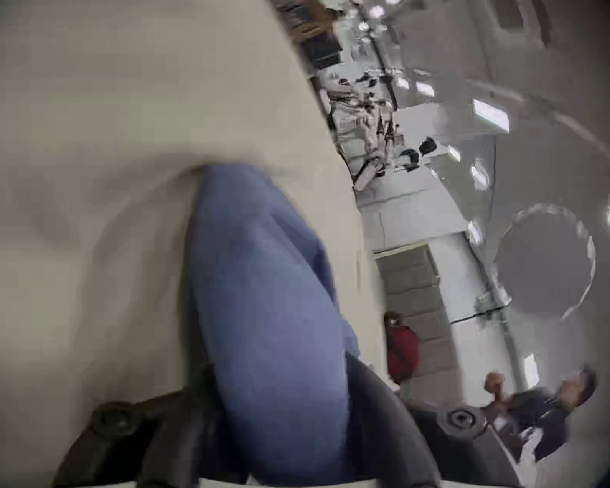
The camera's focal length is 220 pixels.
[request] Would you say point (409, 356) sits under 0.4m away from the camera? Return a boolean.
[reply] false
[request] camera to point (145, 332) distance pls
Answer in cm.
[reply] Its depth is about 9cm.
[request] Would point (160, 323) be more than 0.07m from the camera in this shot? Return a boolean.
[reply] true
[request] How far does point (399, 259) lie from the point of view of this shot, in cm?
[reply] I'd estimate 133cm.
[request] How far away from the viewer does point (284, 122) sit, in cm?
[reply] The depth is 36cm.
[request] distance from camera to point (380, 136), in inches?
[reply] Depth: 87in.
